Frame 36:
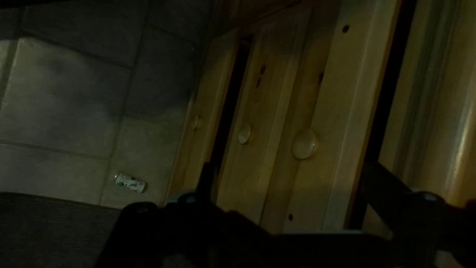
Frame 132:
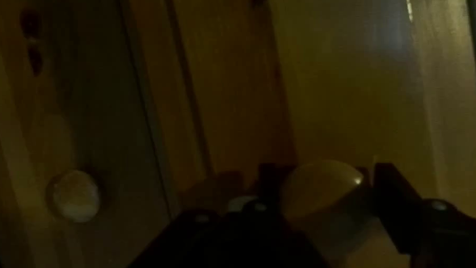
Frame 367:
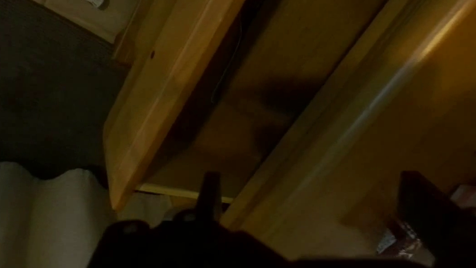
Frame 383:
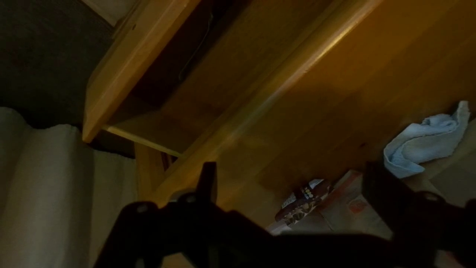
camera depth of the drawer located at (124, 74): 0.373 m
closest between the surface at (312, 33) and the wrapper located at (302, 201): the surface at (312, 33)
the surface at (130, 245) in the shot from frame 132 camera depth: 0.345 m
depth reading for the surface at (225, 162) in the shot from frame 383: 0.349 m
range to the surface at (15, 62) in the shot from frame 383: 0.973 m
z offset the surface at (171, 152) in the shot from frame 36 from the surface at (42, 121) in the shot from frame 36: 0.185 m
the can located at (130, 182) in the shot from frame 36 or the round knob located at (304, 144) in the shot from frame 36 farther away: the can
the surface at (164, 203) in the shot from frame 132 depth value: 0.331 m
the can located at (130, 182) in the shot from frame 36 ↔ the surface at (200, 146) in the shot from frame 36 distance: 0.349 m
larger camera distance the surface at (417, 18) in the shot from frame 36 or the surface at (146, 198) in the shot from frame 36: the surface at (146, 198) in the shot from frame 36
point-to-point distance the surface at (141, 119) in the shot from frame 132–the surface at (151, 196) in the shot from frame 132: 0.066 m
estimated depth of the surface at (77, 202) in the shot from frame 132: 0.343 m
